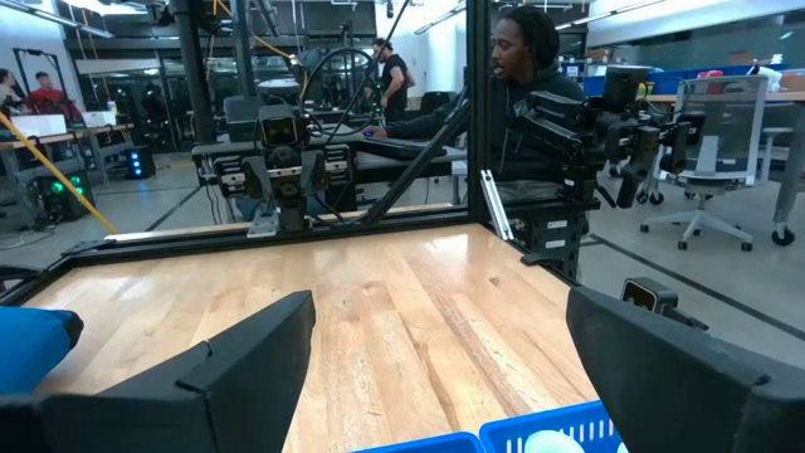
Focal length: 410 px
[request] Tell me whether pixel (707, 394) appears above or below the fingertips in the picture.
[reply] below
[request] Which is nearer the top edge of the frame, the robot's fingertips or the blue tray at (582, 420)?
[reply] the robot's fingertips
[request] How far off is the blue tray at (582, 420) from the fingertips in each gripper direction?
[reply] 4.1 inches to the right / 5.9 inches down / 4.3 inches forward
